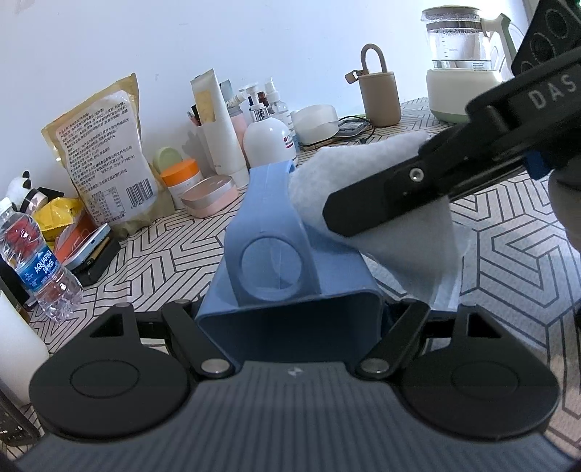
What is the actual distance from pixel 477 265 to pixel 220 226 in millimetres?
291

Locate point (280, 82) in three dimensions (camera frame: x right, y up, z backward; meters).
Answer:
(-0.045, 0.379, -0.578)

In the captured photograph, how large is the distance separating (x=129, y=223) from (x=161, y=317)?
39.1cm

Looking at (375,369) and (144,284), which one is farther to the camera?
(144,284)

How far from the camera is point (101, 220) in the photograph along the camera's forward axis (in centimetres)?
36.7

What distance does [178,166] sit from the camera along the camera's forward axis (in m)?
0.41

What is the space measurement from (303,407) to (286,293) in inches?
1.90

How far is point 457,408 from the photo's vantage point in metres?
0.04

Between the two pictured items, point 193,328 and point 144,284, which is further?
point 144,284

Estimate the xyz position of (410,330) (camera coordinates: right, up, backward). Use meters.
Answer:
(0.037, -0.031, -0.077)

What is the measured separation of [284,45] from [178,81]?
280 mm

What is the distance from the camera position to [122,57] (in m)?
0.38

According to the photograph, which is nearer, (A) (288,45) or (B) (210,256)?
(B) (210,256)

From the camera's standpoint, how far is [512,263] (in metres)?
0.16

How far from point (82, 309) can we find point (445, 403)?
36.4cm

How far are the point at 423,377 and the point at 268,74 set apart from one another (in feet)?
2.20

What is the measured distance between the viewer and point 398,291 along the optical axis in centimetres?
17.6

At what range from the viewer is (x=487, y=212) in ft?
0.74

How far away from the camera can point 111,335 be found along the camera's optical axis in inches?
3.08

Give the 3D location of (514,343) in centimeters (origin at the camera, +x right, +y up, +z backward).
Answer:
(6.8, -3.4, -5.7)

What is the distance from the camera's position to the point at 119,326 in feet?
0.27

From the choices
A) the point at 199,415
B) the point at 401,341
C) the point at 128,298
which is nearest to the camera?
the point at 199,415

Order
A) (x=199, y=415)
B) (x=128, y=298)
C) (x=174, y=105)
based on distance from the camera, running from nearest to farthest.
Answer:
(x=199, y=415), (x=128, y=298), (x=174, y=105)
